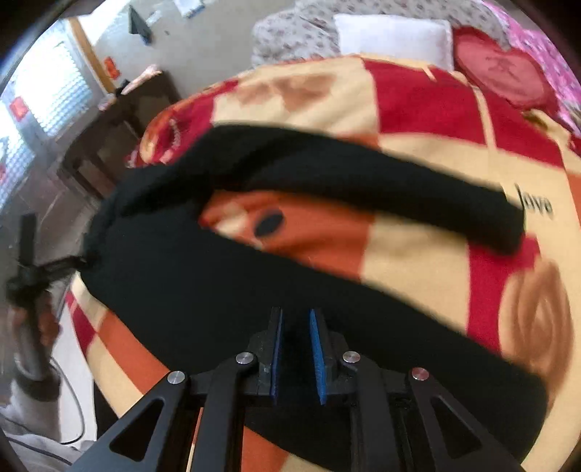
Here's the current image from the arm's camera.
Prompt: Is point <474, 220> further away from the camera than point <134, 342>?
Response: nope

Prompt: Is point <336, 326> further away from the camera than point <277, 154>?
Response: nope

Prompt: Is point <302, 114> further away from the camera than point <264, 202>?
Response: yep

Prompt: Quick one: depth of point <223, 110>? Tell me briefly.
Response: It's 294 mm away.

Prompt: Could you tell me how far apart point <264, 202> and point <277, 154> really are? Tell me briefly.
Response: I get 48 mm.

